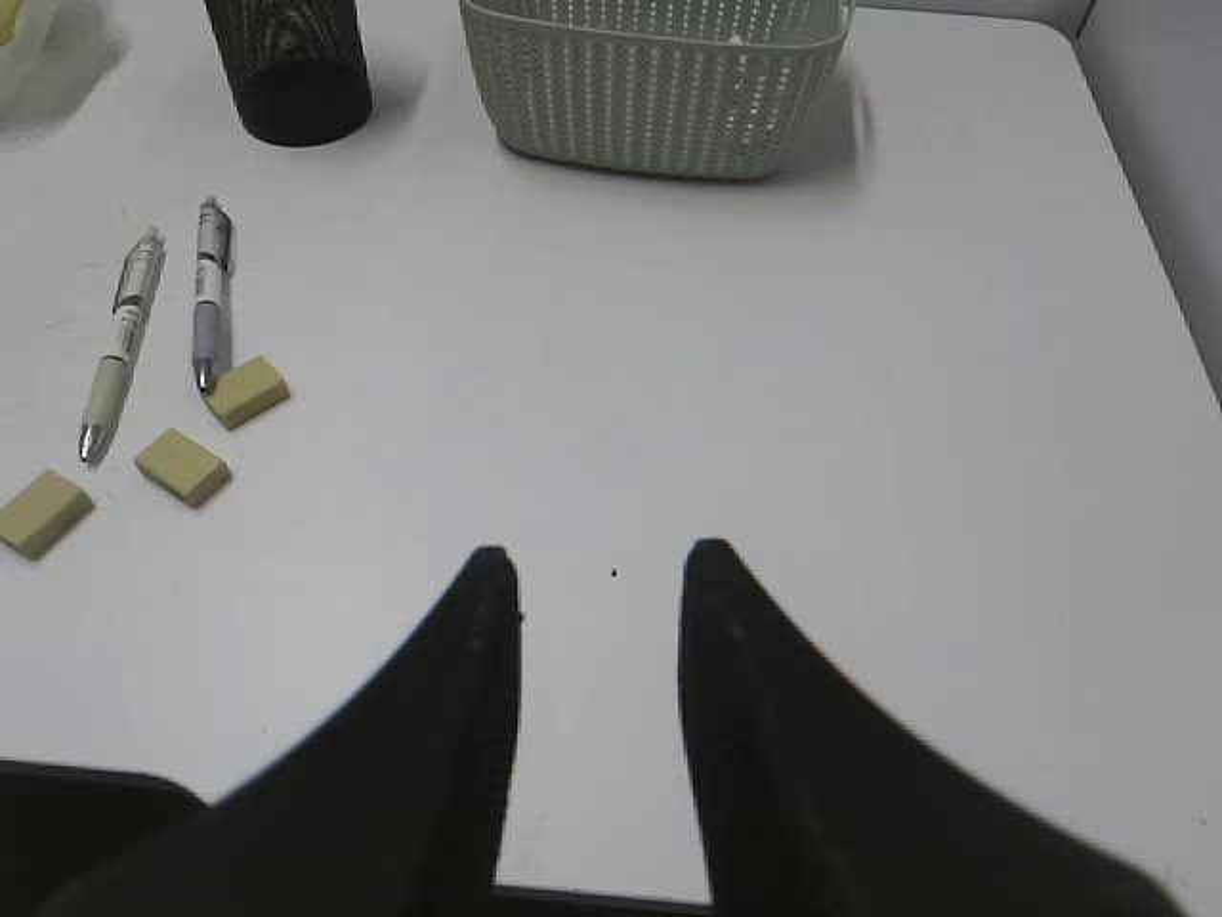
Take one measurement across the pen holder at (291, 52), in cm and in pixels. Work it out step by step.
Physical size ≈ 7.2 cm
Edge pixels: (228, 79), (363, 54)
Apparent size = √((363 - 228)² + (79 - 54)²) = 137 px
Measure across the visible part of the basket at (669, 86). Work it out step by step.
Physical size ≈ 17.6 cm
Edge pixels: (480, 89), (820, 89)
Apparent size = 820 - 480 = 340 px
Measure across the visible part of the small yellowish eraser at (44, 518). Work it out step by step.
Physical size ≈ 2.3 cm
Edge pixels: (21, 492), (61, 536)
Apparent size = √((61 - 21)² + (536 - 492)²) = 59 px
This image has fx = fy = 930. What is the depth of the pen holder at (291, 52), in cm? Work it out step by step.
Depth = focal length × physical size / apparent size = 930 × 7.2 / 137 = 48.9 cm
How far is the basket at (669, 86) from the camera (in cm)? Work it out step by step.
Depth = focal length × physical size / apparent size = 930 × 17.6 / 340 = 48.1 cm
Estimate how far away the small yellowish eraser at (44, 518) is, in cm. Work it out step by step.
Depth = focal length × physical size / apparent size = 930 × 2.3 / 59 = 36.3 cm
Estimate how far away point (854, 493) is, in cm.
39.5
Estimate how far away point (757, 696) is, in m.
0.083
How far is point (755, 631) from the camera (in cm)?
9.4
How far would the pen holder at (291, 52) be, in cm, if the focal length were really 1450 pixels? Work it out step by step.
Depth = focal length × physical size / apparent size = 1450 × 7.2 / 137 = 76.2 cm
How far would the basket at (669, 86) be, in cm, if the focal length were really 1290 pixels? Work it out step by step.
Depth = focal length × physical size / apparent size = 1290 × 17.6 / 340 = 66.8 cm
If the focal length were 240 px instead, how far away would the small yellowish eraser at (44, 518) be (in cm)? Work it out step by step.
Depth = focal length × physical size / apparent size = 240 × 2.3 / 59 = 9.4 cm
